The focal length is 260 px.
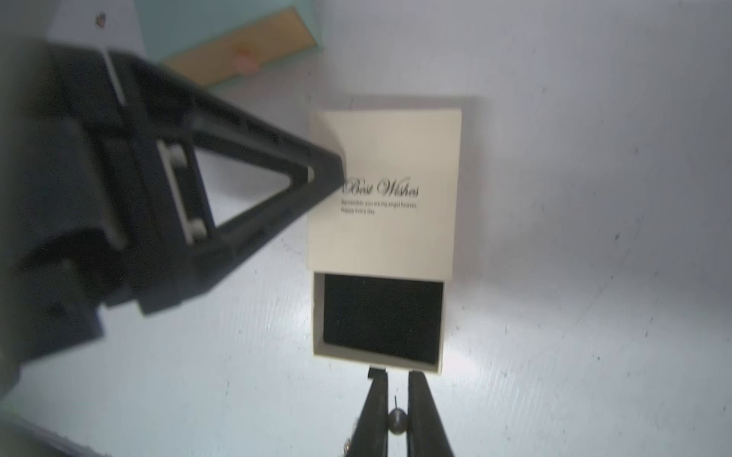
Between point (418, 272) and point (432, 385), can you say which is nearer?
point (418, 272)

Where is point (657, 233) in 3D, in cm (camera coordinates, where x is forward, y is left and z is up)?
(13.5, -15.1, -0.1)

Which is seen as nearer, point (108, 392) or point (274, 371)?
point (274, 371)

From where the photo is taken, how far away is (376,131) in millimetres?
128

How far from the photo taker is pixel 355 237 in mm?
134

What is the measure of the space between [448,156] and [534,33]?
8.5cm

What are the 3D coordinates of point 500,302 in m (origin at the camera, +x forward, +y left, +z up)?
(0.154, -0.077, -0.040)

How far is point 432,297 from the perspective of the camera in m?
0.15

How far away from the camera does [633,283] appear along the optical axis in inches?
5.45

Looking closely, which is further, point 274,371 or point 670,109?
point 274,371

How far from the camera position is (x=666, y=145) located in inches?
5.17

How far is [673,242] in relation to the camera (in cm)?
13.3

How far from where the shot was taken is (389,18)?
152mm

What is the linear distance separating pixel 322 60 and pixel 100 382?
0.30m

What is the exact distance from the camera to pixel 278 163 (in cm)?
11.6

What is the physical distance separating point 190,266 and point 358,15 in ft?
0.53

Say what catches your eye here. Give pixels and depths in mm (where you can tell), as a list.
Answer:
- small ball-headed earring [397,421]
- cream drawer-style jewelry box [384,189]: 130 mm

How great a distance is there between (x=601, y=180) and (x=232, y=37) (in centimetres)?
21.4
